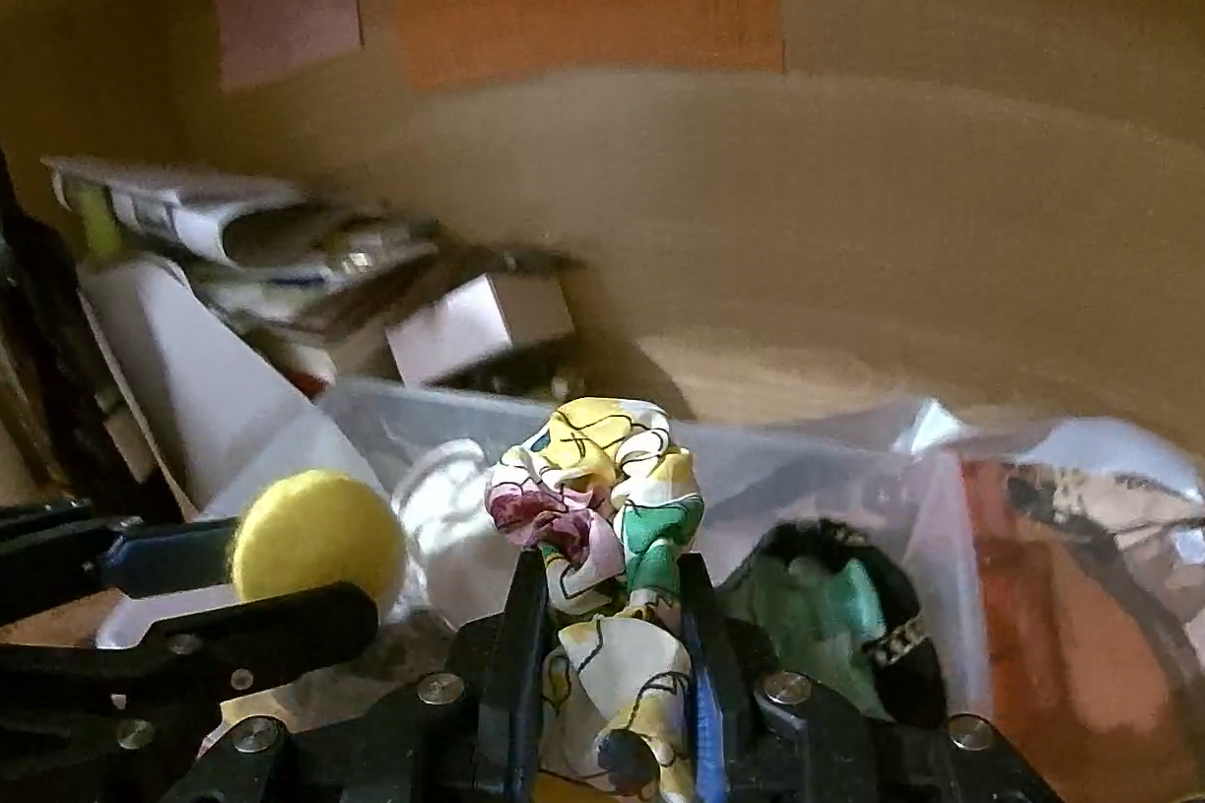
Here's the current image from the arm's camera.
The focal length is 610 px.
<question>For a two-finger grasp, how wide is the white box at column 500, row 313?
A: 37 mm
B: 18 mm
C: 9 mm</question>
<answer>A</answer>
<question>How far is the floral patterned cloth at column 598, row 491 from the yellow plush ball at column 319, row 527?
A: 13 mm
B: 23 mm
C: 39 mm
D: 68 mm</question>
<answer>D</answer>
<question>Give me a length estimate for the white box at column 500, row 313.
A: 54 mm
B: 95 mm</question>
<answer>B</answer>
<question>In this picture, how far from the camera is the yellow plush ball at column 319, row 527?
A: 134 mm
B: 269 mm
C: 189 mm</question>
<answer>A</answer>
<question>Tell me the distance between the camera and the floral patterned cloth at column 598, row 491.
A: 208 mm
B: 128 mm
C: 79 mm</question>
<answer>B</answer>
